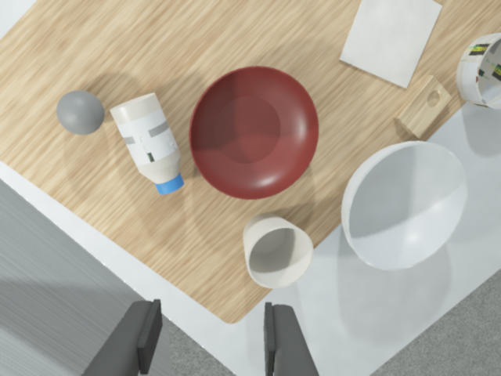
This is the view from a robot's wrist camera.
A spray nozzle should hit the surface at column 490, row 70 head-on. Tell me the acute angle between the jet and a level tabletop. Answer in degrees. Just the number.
90
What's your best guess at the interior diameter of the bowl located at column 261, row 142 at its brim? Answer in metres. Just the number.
0.14
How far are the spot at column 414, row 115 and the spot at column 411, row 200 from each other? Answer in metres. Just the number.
0.12
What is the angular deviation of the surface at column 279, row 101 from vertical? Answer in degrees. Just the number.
63
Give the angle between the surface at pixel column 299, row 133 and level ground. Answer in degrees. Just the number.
39
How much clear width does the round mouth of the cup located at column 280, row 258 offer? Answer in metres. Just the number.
0.08
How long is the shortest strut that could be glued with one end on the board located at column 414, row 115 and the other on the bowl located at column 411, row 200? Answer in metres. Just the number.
0.02
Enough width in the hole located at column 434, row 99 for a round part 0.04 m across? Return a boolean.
False
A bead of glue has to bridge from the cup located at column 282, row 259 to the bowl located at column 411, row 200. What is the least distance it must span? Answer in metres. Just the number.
0.05
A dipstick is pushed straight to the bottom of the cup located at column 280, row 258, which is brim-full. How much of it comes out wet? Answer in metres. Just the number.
0.06
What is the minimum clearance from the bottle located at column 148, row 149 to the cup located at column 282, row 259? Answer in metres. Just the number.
0.10
